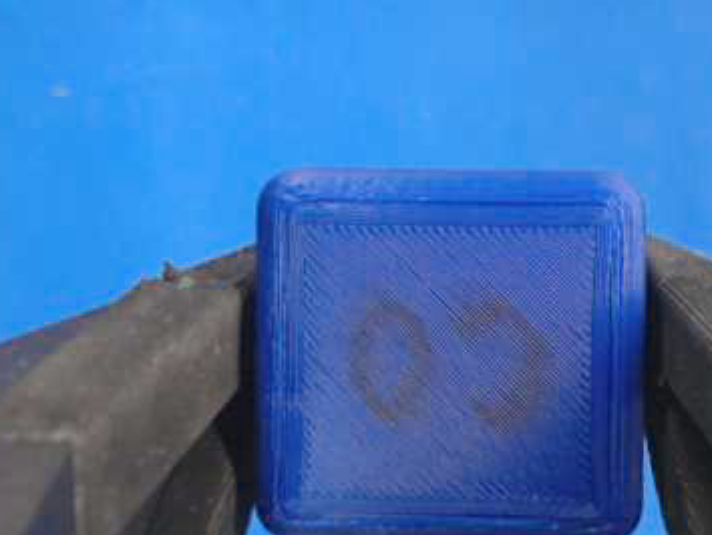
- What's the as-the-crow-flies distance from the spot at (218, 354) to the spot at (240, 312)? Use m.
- 0.008m
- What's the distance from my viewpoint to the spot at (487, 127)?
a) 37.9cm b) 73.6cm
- a
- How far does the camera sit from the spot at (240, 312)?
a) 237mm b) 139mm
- b
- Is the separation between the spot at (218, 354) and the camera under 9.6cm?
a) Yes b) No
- b
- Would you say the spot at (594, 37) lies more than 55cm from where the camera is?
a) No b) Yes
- a
